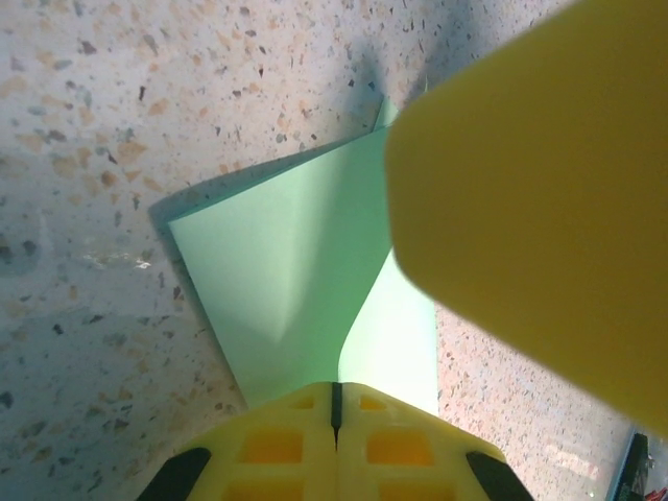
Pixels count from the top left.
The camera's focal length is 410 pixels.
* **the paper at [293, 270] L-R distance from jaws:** 0.01 metres left.
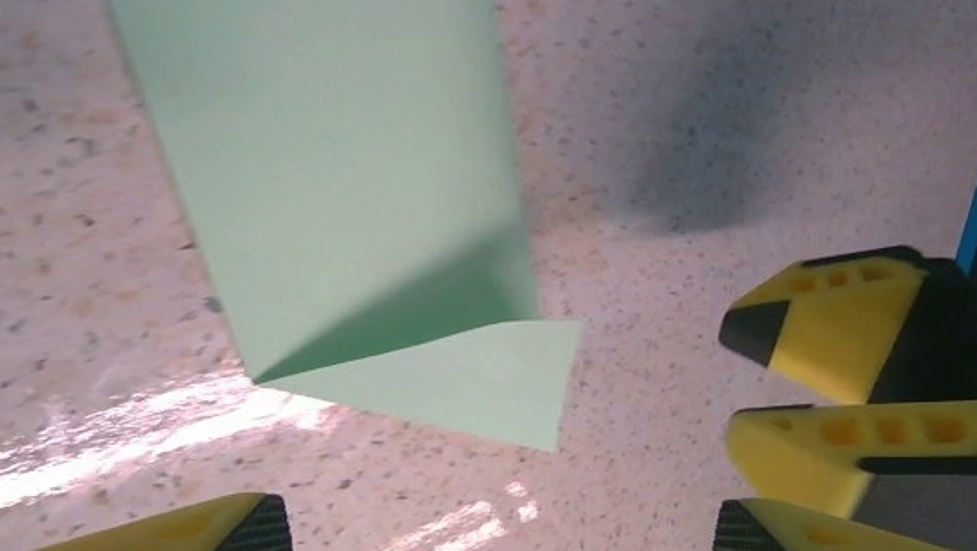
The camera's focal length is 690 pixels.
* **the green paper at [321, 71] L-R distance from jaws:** 0.04 metres left.
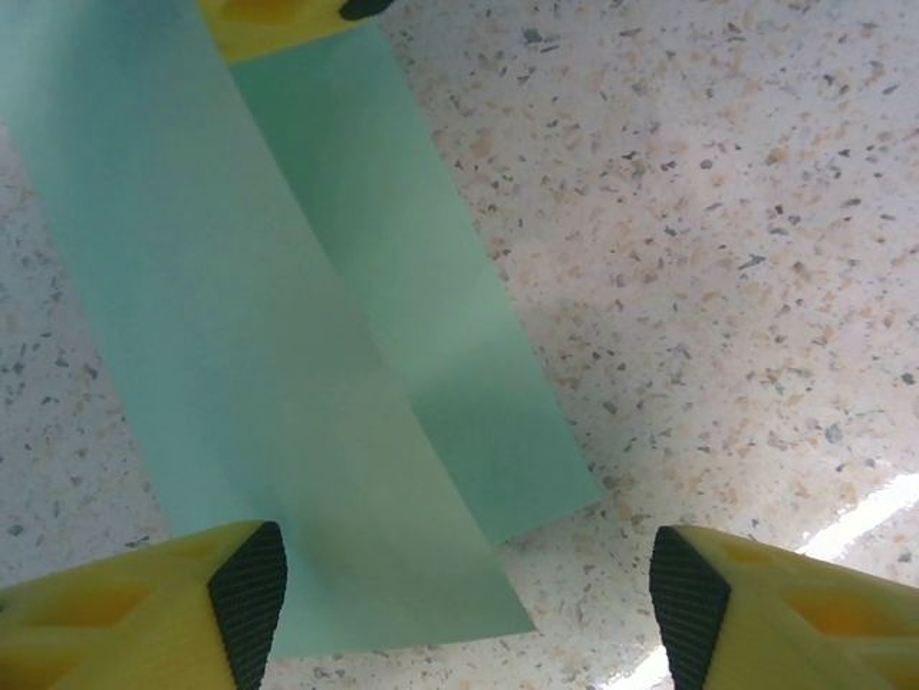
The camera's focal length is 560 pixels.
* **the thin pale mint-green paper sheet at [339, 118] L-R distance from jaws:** 0.03 metres left.
